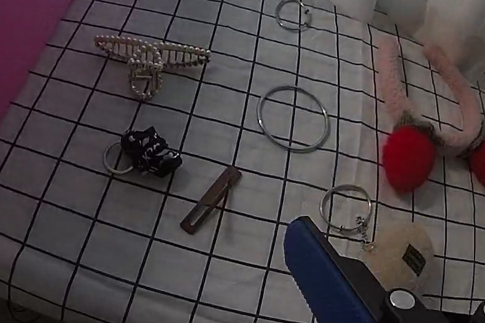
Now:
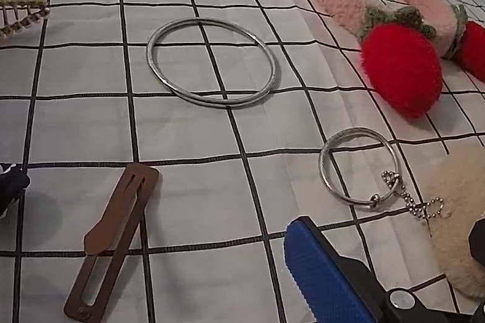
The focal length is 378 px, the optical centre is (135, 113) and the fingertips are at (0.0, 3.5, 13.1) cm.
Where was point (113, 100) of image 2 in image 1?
[232, 128]
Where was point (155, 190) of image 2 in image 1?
[237, 182]
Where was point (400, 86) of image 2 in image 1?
[397, 170]
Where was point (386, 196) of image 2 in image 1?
[352, 229]
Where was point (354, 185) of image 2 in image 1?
[336, 216]
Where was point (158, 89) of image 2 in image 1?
[256, 128]
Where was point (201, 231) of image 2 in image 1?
[250, 208]
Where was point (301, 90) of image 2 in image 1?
[334, 152]
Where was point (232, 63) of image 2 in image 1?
[303, 123]
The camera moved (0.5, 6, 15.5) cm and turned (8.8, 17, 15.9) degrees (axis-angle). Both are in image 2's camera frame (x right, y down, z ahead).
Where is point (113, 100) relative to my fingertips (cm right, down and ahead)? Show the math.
Match in image 1: (232, 128)
Lens distortion: small
Corrected for the turn = (232, 128) rotated by (-8.8, -17, -15.9) degrees = (128, 174)
Disparity in y = 174 - 100 = 74 px
Pixels from centre = 174 - 113 = 61 px
Depth = (focal length * move down - pixels from centre * move ahead) / disparity = (378 * 6 - 61 * 15.5) / 74 = (2268 - 945.5) / 74 = 1322.5 / 74 = 17.9 cm
Right of the camera = (x - centre x) * depth / focal length = (113 - 135) * 17.9 / 378 = -1.0 cm
Down from the camera = (y - centre y) * depth / focal length = (100 - 113) * 17.9 / 378 = -0.6 cm
From the fingertips = (right, down, depth) - fingertips = (-1.0, -0.6, 17.9) - (0.0, 3.5, 13.1) = (-1.0, -4.1, 4.8) cm
Between the fingers? no
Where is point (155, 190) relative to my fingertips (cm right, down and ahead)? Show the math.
Match in image 1: (237, 182)
Lens distortion: too large to triangulate
Depth by eye: about 14.9 cm
Right of the camera = (x - centre x) * depth / focal length = (155 - 135) * 14.9 / 378 = 0.8 cm
Down from the camera = (y - centre y) * depth / focal length = (190 - 113) * 14.9 / 378 = 3.0 cm
From the fingertips = (right, down, depth) - fingertips = (0.8, 3.0, 14.9) - (0.0, 3.5, 13.1) = (0.8, -0.5, 1.8) cm
Between the fingers? no
